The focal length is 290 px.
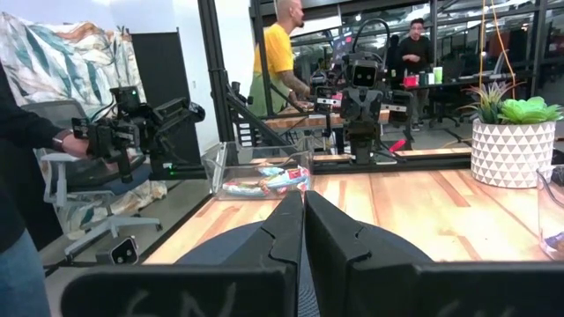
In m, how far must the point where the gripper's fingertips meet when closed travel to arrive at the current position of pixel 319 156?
0.784

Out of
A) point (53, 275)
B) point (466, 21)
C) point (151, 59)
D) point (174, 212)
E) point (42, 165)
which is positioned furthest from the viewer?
point (466, 21)

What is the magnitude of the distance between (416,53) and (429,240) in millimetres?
4098

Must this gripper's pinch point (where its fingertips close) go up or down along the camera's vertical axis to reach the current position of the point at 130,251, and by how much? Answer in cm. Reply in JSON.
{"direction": "down", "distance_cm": 12.7}

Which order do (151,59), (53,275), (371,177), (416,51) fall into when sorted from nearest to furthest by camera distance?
(371,177)
(53,275)
(151,59)
(416,51)

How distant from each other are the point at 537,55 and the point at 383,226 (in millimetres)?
5365

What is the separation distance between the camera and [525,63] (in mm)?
4209

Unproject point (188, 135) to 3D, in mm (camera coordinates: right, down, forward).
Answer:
(-1128, -256, 3507)

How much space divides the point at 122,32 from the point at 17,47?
976mm

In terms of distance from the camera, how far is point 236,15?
365.4 centimetres

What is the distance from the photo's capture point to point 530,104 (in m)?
0.544

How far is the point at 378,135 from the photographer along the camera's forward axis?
69.8 centimetres

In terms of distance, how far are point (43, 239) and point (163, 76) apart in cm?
195.2

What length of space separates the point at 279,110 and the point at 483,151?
61.51 inches

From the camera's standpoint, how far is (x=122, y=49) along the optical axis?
287.6cm

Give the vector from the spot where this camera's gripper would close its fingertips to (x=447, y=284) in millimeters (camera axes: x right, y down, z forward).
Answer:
(10, -3, -74)

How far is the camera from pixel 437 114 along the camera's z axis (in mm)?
4285

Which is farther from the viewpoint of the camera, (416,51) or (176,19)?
(416,51)

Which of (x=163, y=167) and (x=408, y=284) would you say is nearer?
(x=408, y=284)

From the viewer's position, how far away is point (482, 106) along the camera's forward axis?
59.6 cm

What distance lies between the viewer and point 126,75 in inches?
114.56

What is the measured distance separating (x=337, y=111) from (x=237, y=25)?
351.9 centimetres

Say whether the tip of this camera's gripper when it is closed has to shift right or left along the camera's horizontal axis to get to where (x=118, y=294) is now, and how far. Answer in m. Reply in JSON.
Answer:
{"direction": "left", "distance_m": 0.030}

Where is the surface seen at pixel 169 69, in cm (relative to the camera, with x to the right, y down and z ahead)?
(-127.5, -100.1, 329.0)

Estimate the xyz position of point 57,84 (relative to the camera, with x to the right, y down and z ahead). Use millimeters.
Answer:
(-1832, -592, 2336)

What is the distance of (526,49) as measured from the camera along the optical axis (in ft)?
13.698
